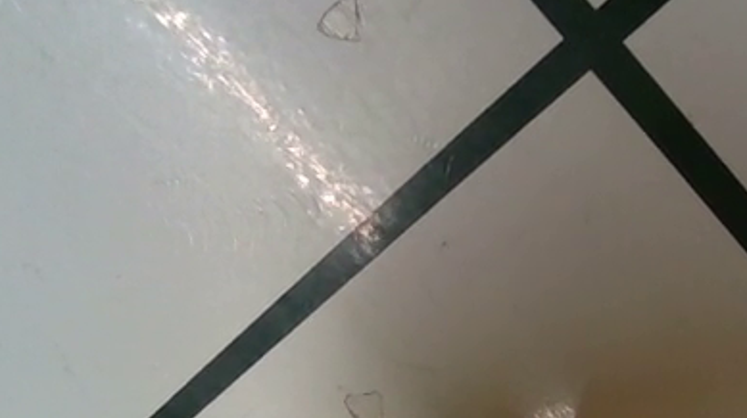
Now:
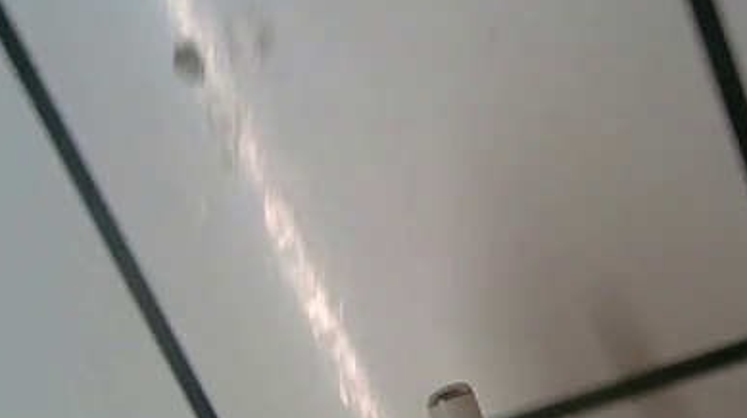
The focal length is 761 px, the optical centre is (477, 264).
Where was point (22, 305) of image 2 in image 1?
out of view
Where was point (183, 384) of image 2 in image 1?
out of view
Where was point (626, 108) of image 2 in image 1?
out of view
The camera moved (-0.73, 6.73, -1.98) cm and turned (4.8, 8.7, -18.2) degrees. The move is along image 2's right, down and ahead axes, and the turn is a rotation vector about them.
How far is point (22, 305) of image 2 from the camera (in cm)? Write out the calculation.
Same point in image 1: out of view, so can't triangulate
Estimated depth ≈ 13.3 cm
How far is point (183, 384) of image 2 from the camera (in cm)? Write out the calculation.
Same point in image 1: out of view, so can't triangulate
Estimated depth ≈ 13.3 cm
